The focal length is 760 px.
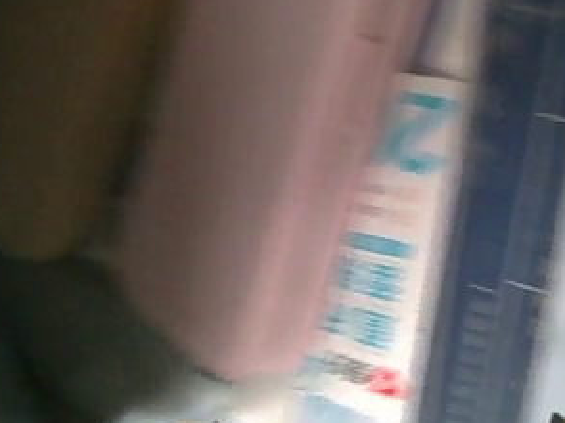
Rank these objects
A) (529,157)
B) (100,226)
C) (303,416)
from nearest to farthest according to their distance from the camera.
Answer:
(529,157) → (303,416) → (100,226)

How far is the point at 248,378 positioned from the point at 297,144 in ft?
0.260

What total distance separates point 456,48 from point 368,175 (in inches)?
1.88

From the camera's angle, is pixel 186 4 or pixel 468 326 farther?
pixel 186 4

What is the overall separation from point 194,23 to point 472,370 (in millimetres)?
147

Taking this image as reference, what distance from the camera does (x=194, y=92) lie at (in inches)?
10.28

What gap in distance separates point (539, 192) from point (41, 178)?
18.0 cm

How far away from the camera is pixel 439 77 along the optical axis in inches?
8.96

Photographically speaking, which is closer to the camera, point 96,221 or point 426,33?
point 426,33

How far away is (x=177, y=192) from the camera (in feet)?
0.875

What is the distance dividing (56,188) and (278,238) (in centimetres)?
10.0

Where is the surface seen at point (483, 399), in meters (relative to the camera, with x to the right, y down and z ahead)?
(0.060, 0.056, 0.221)

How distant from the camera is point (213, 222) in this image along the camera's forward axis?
0.253 meters

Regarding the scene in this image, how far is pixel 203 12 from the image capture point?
0.851 ft

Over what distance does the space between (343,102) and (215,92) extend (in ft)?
0.165

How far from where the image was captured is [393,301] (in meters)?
0.235

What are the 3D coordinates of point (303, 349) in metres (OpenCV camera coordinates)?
(0.007, 0.045, 0.252)

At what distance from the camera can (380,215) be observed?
236mm

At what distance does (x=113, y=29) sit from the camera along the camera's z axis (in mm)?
270

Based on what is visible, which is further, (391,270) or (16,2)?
(16,2)

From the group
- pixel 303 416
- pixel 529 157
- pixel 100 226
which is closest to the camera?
pixel 529 157

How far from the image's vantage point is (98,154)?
0.944ft

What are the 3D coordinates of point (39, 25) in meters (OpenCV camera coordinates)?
(-0.088, -0.068, 0.283)
